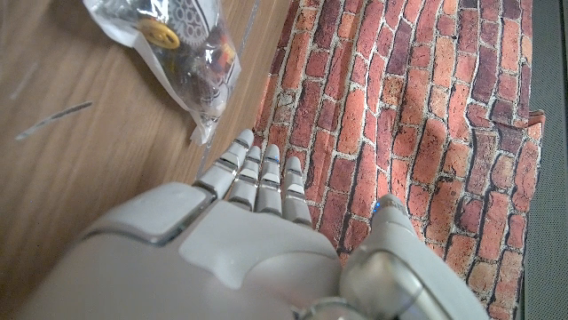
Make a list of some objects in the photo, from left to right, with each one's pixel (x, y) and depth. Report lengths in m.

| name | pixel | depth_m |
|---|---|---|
| clear plastic bag | [187, 45] | 0.143 |
| brick pattern cloth | [424, 103] | 0.587 |

